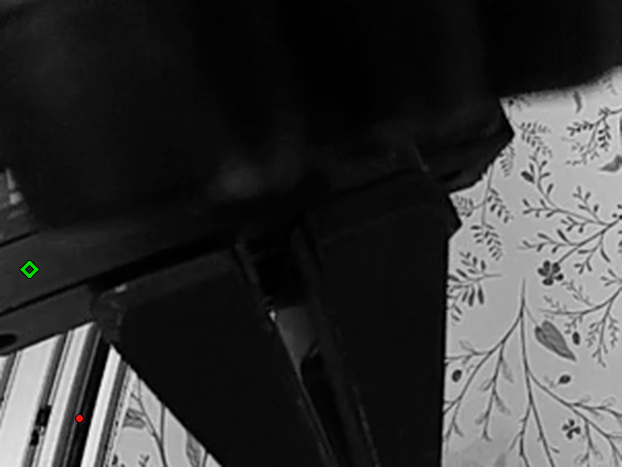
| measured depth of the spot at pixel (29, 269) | 86 mm |
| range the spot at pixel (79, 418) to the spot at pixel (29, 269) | 336 mm |
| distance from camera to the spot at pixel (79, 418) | 390 mm |
